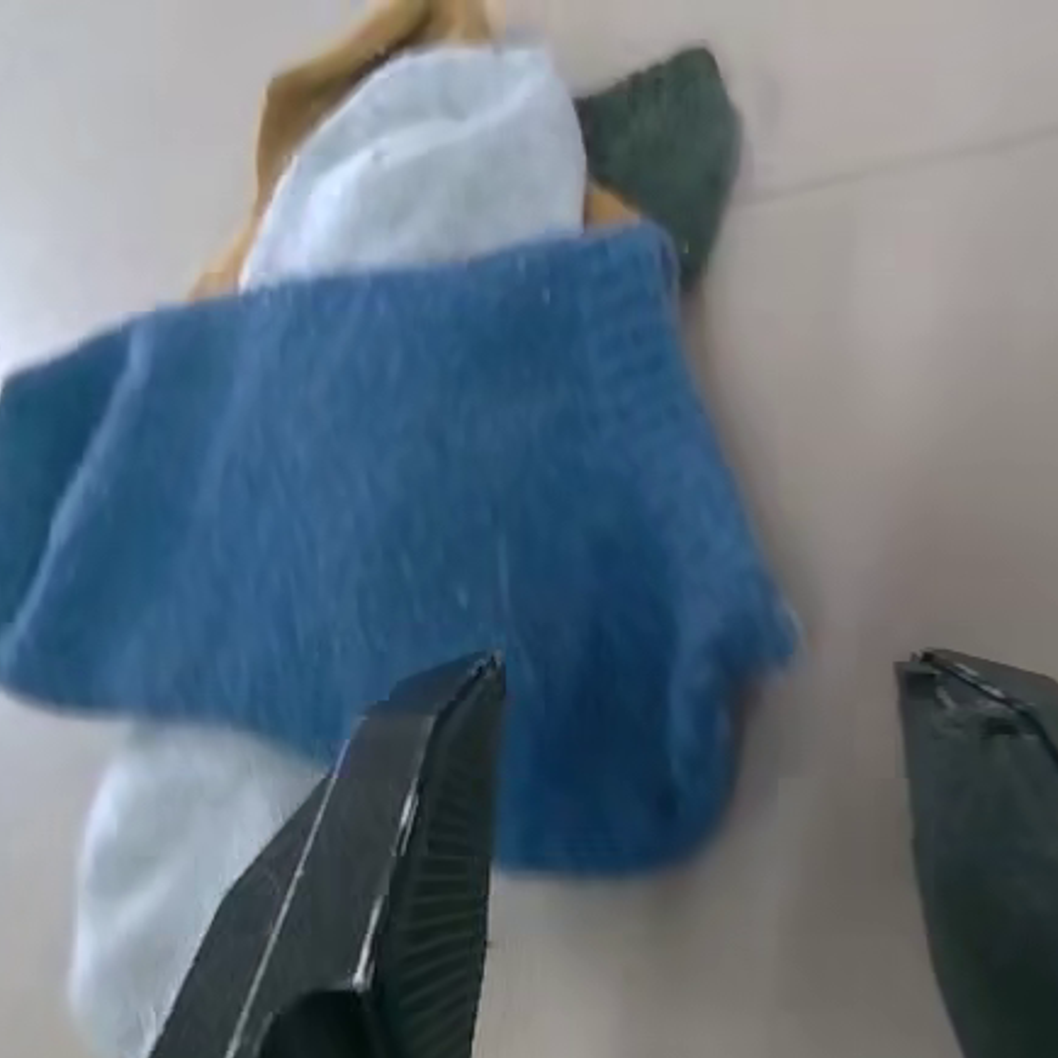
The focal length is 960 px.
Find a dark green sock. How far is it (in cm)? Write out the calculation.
Pixel: (662, 132)
Opposite edges: (623, 197), (739, 144)
Span in the image = sqrt((739 - 623)^2 + (197 - 144)^2) = 128 px
Real span: about 2.0 cm
Distance from the camera = focal length * real span / span in the image = 960 * 2.0 / 128 = 15.0 cm
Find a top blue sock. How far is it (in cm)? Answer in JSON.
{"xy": [251, 509], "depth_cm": 14.5}
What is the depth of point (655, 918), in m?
0.117
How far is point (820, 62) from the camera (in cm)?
17.1
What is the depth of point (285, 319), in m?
0.152
